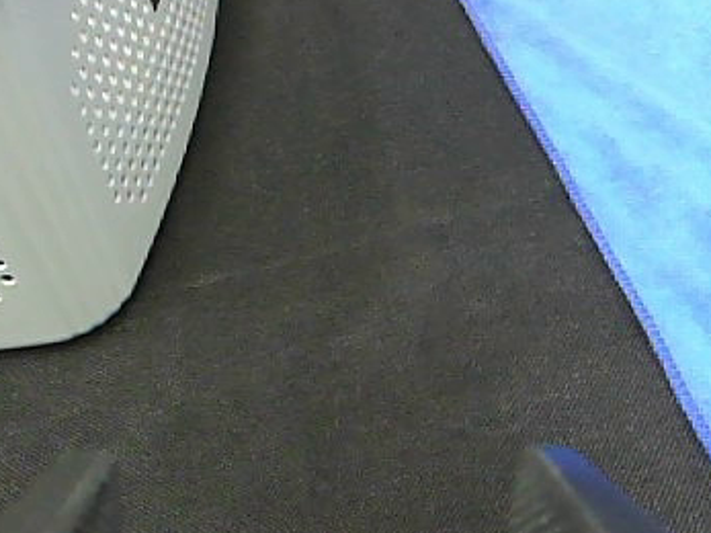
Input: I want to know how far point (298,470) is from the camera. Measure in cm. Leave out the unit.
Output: 40.2
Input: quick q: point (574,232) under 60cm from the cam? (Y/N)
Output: Y
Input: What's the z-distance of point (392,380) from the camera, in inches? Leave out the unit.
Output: 16.7
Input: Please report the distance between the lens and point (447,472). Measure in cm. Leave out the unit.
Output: 39.5
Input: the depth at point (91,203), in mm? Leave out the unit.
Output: 408
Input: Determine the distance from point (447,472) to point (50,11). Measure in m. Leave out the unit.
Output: 0.228
